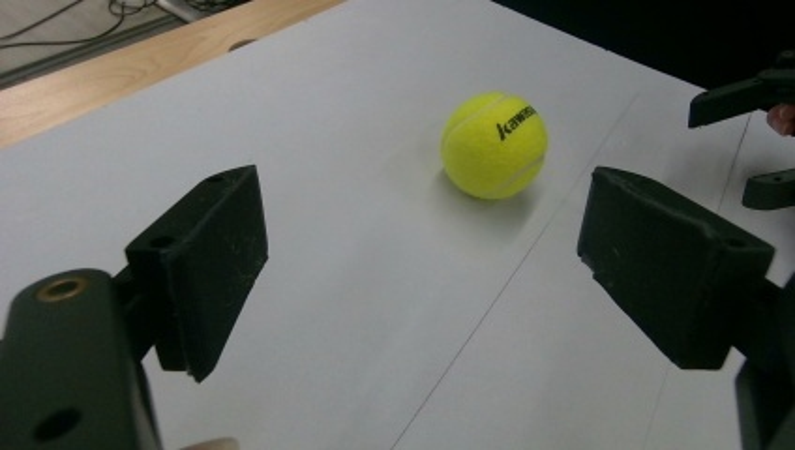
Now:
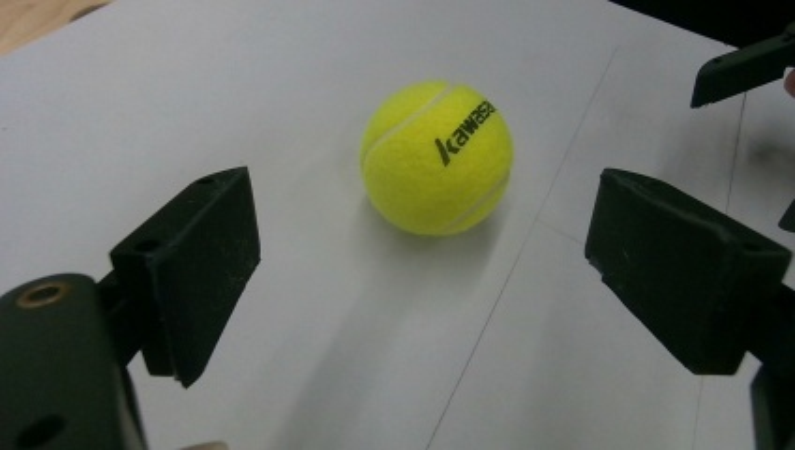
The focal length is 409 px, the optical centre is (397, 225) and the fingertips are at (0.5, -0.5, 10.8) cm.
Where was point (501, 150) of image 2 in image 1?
[539, 137]
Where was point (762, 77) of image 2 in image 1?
[741, 108]
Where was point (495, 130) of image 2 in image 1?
[536, 123]
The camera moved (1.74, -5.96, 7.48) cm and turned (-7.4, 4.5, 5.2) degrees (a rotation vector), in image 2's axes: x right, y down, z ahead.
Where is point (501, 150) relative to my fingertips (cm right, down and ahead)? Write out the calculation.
In image 1: (539, 137)
Lens distortion: small
Without the rotation = (539, 137) rotated by (7.4, -4.5, -5.2) degrees = (498, 71)
Shift in y = 71 - 150 = -79 px
Pixels from centre = 71 - 225 = -154 px
Depth = (focal length * move down - pixels from centre * move ahead) / shift = (409 * (-5.96) - (-154) * 7.48) / (-79) = (-2437.64 - (-1151.92)) / (-79) = -1285.72 / (-79) = 16.3 cm
Right of the camera = (x - centre x) * depth / focal length = (501 - 397) * 16.3 / 409 = 4.1 cm
Down from the camera = (y - centre y) * depth / focal length = (150 - 225) * 16.3 / 409 = -3.0 cm
Offset = (right, down, depth) - fingertips = (4.1, -3.0, 16.3) - (0.5, -0.5, 10.8) = (3.6, -2.5, 5.5) cm
Between the fingers? no
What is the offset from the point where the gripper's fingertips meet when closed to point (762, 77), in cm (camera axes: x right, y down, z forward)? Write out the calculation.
In image 1: (741, 108)
Lens distortion: small
Without the rotation = (741, 108) rotated by (7.4, -4.5, -5.2) degrees = (691, 28)
Shift in x = 691 - 762 = -71 px
Pixels from centre = 691 - 397 = 294 px
Depth = (focal length * move right - pixels from centre * move ahead) / shift = (409 * 1.74 - 294 * 7.48) / (-71) = (711.66 - 2199.12) / (-71) = -1487.46 / (-71) = 21.0 cm
Right of the camera: about 18.9 cm
Down from the camera: about -7.7 cm
Offset = (right, down, depth) - fingertips = (18.9, -7.7, 21.0) - (0.5, -0.5, 10.8) = (18.4, -7.2, 10.2) cm
Between the fingers? no
